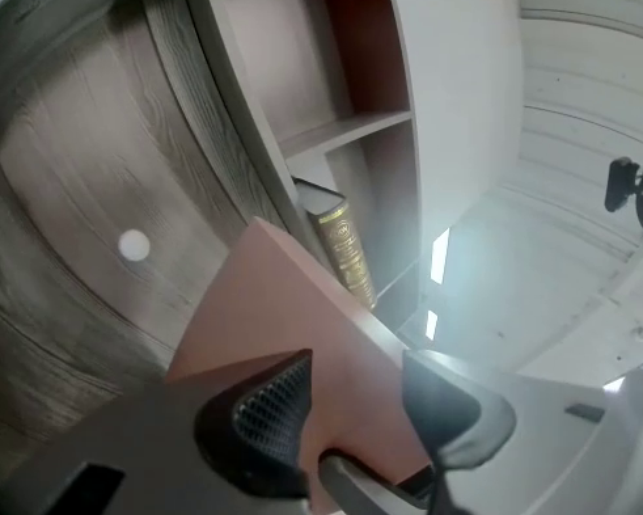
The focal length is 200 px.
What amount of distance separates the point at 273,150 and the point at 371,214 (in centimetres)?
33.2

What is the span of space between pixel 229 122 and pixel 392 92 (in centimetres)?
23.4

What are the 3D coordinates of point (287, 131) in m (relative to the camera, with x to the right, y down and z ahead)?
(-0.060, -0.200, 0.289)

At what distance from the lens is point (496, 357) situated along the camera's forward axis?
261.2 centimetres

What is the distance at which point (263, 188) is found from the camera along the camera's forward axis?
298mm

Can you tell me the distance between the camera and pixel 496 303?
2070mm

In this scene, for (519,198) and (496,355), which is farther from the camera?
(496,355)

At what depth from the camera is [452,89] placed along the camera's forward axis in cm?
40.7

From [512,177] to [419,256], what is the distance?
174.7cm

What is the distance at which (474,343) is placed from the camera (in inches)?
118.18

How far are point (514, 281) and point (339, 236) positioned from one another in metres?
2.683

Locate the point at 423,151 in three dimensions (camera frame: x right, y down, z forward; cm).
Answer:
(27.8, -30.4, 46.9)

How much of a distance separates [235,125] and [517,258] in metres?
2.572

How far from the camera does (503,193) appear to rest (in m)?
1.326

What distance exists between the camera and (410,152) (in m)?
0.275

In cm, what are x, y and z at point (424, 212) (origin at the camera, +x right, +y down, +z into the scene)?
(35.2, -15.6, 61.1)

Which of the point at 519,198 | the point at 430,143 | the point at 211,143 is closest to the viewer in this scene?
the point at 211,143

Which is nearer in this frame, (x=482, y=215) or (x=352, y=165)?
(x=352, y=165)

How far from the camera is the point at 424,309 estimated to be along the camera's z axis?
3.866 meters

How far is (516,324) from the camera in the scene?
6.268ft

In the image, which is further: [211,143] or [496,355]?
[496,355]

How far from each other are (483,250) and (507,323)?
132.0 cm

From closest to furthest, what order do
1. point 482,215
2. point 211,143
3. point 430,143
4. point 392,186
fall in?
point 211,143, point 392,186, point 430,143, point 482,215
